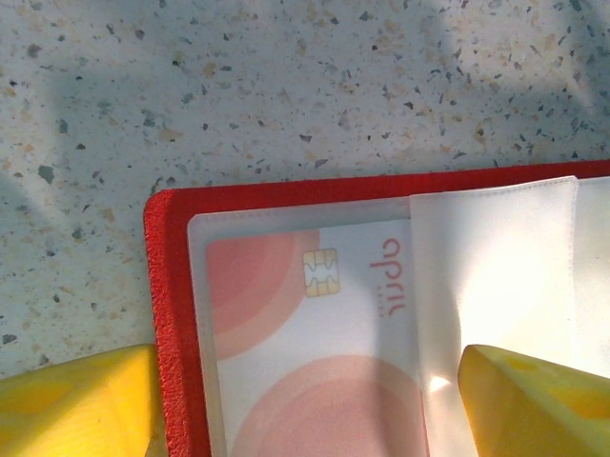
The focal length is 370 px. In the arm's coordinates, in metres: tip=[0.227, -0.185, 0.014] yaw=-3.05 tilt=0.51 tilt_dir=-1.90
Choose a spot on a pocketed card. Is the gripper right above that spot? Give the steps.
Pocketed card: pixel (312, 307)
Going straight down, the gripper lands at: (309, 364)
Gap right in the image ≈ -0.001 m
Gap up in the image ≈ 0.015 m
Image right, in the arm's axes = (cos(yaw), sin(yaw)) = (cos(-3.05), sin(-3.05)) = (-0.996, -0.091)
Image up, in the arm's axes = (-sin(yaw), cos(yaw)) = (0.091, -0.996)
Move = gap right * image right + gap up * image up = -0.001 * (-0.996, -0.091) + 0.015 * (0.091, -0.996) = (0.002, -0.015) m
New position = tip + move = (0.227, -0.185) + (0.002, -0.015) = (0.229, -0.200) m
Distance to move = sqrt(0.002^2 + (-0.015)^2) = 0.015 m
Lined up (within 0.02 m)? 0.015 < 0.02, so yes
